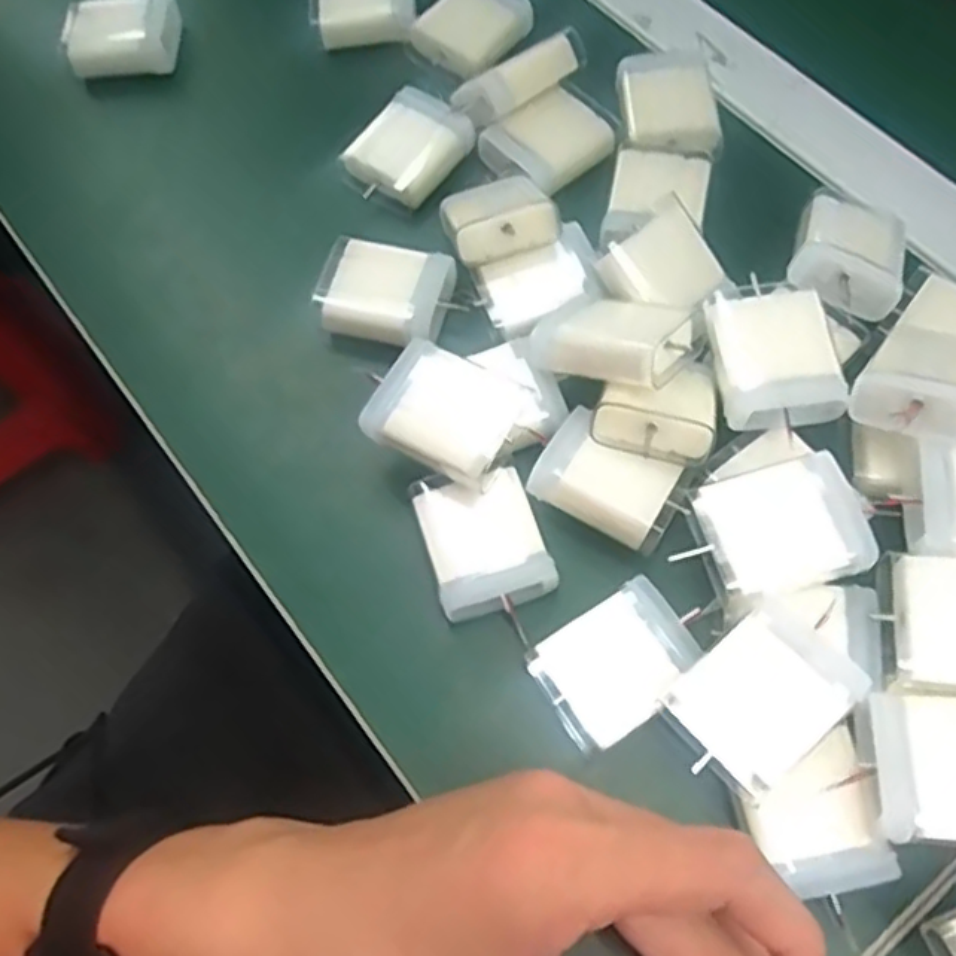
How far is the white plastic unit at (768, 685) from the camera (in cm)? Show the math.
Edges: (691, 771), (827, 640)
True size ≈ 5.9 cm
Size in pixels = √((827 − 691)² + (771 − 640)²) = 189 px
Focal length ≈ 850 px
Distance from the camera = focal length × true size ÷ size in pixels = 850 × 5.9 ÷ 189 = 26.5 cm
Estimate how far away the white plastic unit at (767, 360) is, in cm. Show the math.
Edges: (713, 363), (840, 363)
True size ≈ 4.7 cm
Size in pixels = 840 − 713 = 127 px
Distance from the camera = focal length × true size ÷ size in pixels = 850 × 4.7 ÷ 127 = 31.5 cm
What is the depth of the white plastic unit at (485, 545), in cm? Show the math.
Edges: (425, 482), (466, 621)
True size ≈ 5.3 cm
Size in pixels = √((466 − 425)² + (621 − 482)²) = 145 px
Distance from the camera = focal length × true size ÷ size in pixels = 850 × 5.3 ÷ 145 = 31.1 cm
